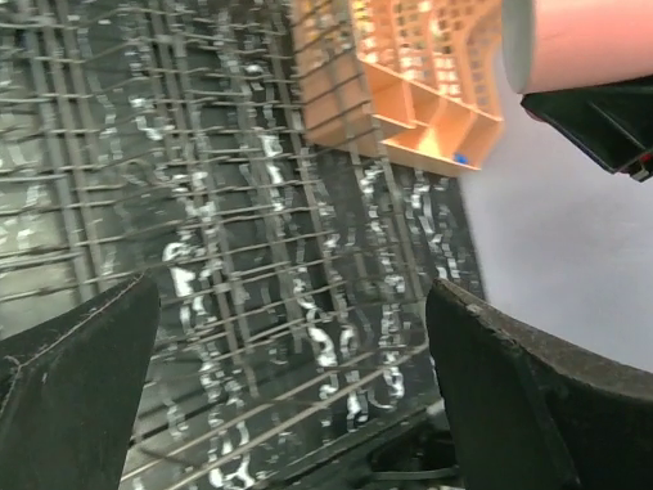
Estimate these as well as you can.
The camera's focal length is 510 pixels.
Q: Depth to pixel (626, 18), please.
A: Its depth is about 23.8 centimetres.
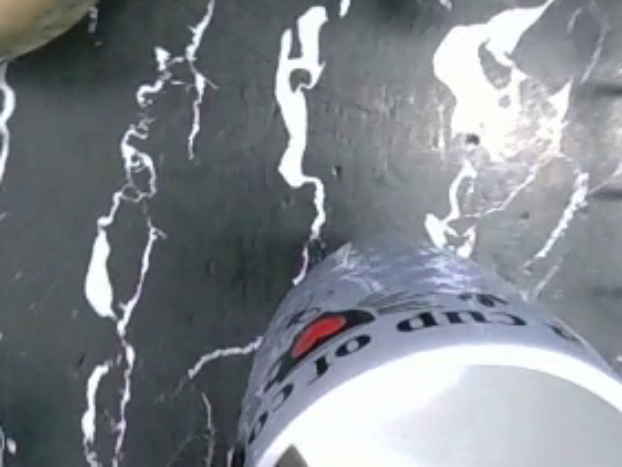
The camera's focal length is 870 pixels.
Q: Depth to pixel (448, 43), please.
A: Its depth is about 26.3 centimetres.
